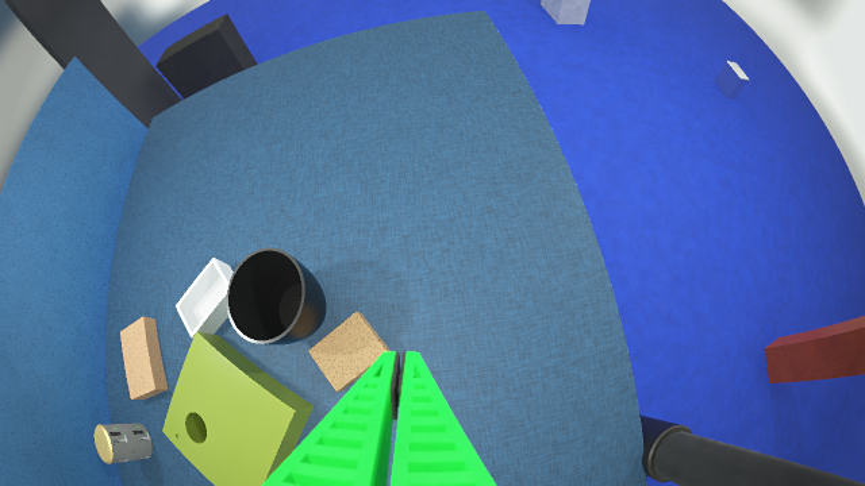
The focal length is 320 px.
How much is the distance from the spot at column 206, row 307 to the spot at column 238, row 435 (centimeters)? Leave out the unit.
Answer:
23
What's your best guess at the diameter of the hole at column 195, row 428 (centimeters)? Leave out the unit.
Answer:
5
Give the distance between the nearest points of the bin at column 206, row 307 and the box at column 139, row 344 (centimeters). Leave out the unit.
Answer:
12
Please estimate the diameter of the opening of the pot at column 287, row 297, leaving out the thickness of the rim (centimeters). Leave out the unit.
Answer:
11
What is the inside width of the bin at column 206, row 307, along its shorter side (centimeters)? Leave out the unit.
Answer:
6
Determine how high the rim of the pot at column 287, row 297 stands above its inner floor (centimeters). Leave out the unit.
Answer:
10
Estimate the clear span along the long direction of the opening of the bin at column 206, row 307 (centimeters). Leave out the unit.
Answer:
10
